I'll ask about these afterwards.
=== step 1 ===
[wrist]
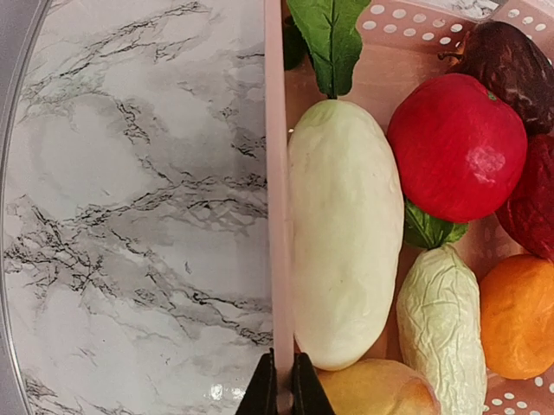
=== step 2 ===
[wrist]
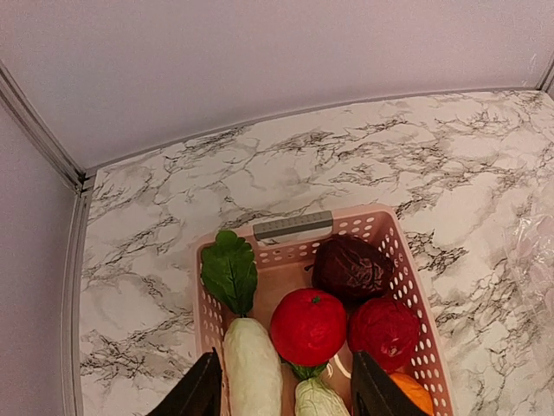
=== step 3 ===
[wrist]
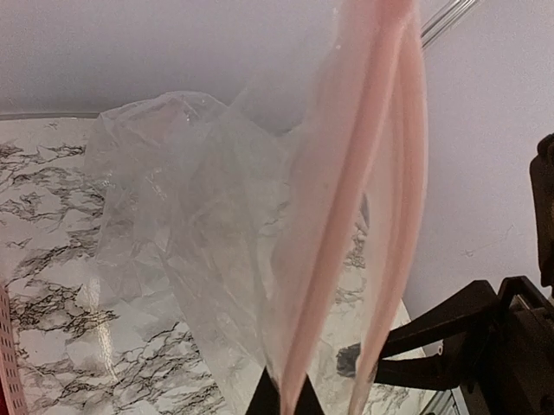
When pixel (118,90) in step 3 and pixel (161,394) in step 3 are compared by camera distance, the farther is pixel (118,90) in step 3.
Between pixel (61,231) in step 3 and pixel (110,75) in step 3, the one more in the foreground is pixel (61,231) in step 3.
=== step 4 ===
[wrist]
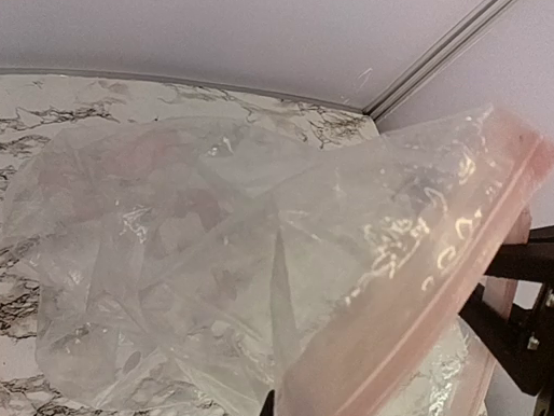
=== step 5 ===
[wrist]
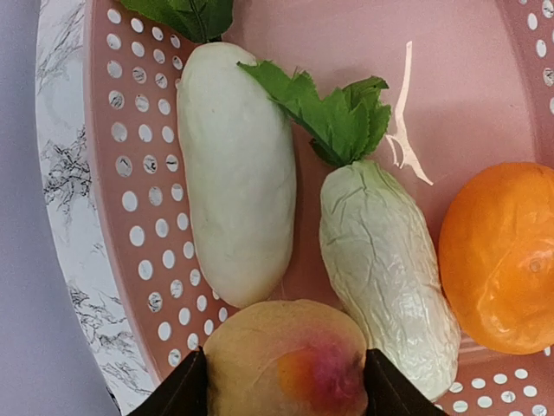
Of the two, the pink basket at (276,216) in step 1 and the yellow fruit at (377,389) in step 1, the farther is the yellow fruit.
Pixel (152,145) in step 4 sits four hundred nineteen millimetres from the camera.
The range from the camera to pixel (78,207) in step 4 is three hundred thirty-eight millimetres.
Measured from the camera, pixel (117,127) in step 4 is four hundred ten millimetres away.
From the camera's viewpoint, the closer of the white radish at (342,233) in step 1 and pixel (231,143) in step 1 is the white radish at (342,233) in step 1.
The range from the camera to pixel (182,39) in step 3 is three hundred seventy-nine millimetres.
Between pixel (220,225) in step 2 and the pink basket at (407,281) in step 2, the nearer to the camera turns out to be the pink basket at (407,281) in step 2.
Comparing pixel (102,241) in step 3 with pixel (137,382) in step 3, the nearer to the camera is pixel (137,382) in step 3.
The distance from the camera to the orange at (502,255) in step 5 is eighty-three millimetres.
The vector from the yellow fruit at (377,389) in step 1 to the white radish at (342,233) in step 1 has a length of seventy-two millimetres.
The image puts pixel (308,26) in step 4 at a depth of five hundred five millimetres.
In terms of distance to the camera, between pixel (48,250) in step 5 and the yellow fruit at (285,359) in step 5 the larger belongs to pixel (48,250) in step 5.
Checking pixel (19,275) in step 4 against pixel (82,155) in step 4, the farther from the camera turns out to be pixel (82,155) in step 4.
